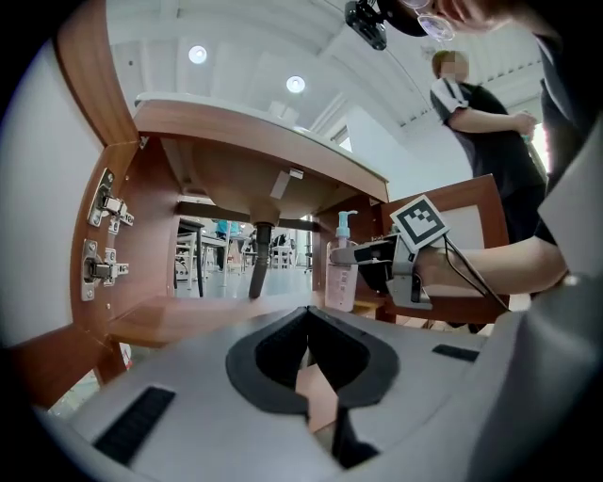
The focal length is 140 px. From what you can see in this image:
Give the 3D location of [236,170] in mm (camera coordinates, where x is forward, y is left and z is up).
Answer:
(250, 133, 132)

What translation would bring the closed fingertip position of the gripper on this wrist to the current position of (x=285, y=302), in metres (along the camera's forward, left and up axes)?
(0.225, 0.054, -0.110)

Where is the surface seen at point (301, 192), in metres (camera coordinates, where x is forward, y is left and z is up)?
(0.331, 0.006, 0.108)

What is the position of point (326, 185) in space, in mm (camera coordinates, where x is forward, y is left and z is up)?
(350, -59, 133)

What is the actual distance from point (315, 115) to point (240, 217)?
5.40 meters

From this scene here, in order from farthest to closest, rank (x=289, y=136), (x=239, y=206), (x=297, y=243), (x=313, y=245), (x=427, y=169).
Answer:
(x=297, y=243) → (x=427, y=169) → (x=313, y=245) → (x=239, y=206) → (x=289, y=136)

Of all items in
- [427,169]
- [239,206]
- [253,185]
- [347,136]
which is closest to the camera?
[253,185]

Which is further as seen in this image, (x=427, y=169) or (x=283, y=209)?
(x=427, y=169)

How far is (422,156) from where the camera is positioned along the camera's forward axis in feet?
5.59

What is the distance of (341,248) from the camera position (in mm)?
269

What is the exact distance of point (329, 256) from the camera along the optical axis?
0.27 metres

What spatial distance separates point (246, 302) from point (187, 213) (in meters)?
0.36

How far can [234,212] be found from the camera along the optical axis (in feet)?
1.54

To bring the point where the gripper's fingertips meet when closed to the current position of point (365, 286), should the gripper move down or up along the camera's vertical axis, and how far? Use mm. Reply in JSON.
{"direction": "down", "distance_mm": 92}

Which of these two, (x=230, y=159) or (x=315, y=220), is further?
(x=315, y=220)

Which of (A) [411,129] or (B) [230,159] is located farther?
(A) [411,129]

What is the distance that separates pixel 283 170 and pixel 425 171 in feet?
8.39

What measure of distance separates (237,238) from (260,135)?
266.8 centimetres

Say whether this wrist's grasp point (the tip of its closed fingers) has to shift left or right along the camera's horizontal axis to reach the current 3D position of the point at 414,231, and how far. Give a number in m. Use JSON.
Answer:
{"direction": "right", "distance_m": 0.143}

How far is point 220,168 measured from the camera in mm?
240

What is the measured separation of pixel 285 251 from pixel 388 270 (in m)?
4.84

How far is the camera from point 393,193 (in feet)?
7.22

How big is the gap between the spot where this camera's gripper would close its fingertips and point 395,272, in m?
0.14

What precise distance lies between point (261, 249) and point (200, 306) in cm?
19.0

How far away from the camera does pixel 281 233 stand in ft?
19.18

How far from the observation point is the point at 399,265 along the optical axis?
17.2 cm

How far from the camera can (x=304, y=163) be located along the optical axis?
0.729 ft
